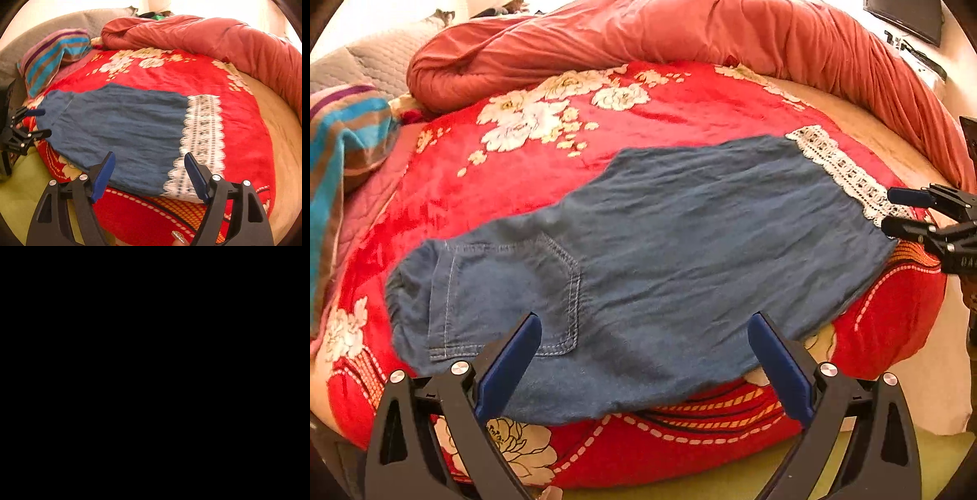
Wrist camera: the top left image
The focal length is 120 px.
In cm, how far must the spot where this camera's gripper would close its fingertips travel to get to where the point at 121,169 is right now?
5.4

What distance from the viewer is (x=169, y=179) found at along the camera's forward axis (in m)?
0.130

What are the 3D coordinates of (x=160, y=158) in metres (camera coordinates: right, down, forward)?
(0.016, 0.047, 0.160)

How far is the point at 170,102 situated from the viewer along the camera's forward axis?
0.770 feet

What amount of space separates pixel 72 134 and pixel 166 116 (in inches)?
7.67

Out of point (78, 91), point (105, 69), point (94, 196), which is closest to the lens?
point (94, 196)

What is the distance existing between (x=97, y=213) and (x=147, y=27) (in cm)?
86.0

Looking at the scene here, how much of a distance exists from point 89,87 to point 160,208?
0.408 metres

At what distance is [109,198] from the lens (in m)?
0.128

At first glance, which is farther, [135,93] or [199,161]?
[135,93]

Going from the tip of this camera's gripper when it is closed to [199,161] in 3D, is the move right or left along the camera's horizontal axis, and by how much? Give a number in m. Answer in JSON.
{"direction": "right", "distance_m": 0.062}

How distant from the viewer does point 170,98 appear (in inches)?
9.43

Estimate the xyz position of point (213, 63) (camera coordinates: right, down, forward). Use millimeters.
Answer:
(276, -265, 400)

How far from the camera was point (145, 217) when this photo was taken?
0.110 meters

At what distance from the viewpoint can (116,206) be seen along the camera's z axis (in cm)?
12.1

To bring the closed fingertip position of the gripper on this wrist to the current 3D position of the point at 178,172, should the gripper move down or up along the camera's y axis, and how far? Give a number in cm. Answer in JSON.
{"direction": "down", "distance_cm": 2.3}

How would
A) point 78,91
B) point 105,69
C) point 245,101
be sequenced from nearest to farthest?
point 245,101 → point 78,91 → point 105,69

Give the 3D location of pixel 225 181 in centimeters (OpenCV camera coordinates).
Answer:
(5.4, 4.0, 6.3)

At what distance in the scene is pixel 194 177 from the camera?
84 millimetres

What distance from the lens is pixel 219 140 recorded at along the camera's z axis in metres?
0.150

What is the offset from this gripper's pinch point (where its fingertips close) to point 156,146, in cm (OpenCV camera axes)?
(0.9, -0.4, 4.5)

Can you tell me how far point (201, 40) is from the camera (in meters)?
0.420

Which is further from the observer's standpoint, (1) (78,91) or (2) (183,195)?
(1) (78,91)

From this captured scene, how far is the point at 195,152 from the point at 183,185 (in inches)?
2.07

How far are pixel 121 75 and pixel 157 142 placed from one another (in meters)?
0.314

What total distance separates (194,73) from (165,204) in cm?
38.8

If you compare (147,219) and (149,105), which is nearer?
(147,219)
